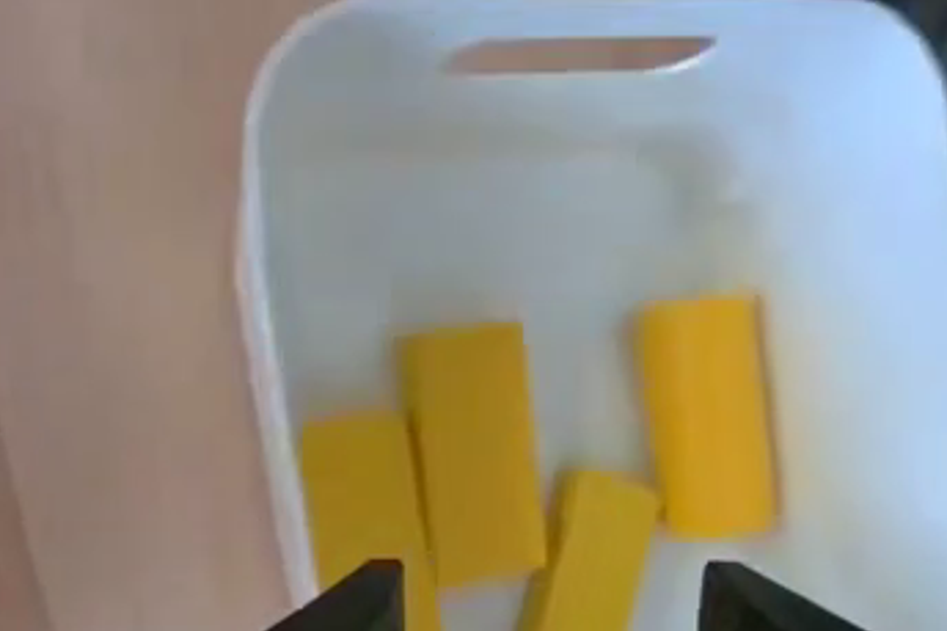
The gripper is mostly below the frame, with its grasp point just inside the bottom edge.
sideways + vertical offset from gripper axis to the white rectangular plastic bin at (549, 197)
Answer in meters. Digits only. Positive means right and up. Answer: (0.006, 0.039)
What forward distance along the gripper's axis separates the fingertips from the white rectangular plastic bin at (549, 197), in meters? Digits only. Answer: 0.140
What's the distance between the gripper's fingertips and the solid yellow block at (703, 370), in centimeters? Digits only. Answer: 13.4
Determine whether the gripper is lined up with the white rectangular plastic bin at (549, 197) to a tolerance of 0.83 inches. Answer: no
